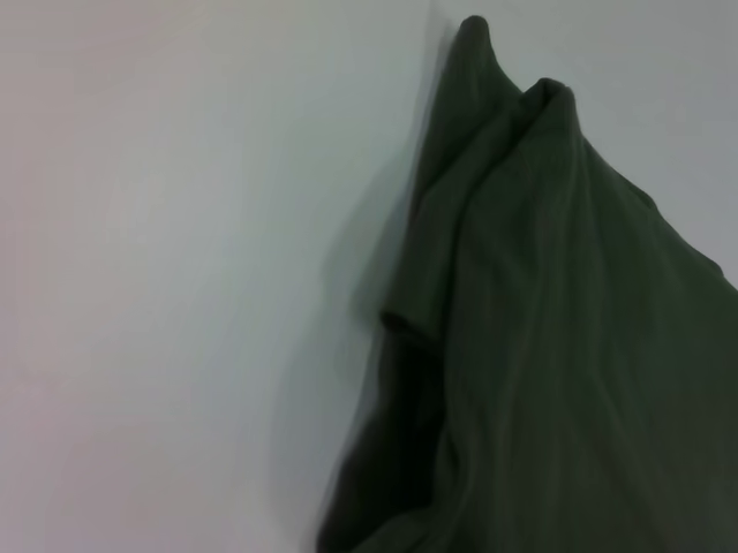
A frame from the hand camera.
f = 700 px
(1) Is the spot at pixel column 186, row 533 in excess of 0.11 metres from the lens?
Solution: yes
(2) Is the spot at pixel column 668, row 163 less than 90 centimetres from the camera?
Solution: yes
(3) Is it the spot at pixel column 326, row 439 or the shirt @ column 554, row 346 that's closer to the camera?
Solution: the spot at pixel column 326, row 439
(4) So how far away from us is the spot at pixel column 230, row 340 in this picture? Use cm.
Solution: The depth is 19.1 centimetres.
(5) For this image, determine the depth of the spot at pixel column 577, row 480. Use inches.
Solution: It's 10.2 inches away.
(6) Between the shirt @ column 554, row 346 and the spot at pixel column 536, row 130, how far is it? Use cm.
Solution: Close to 8.2 centimetres.
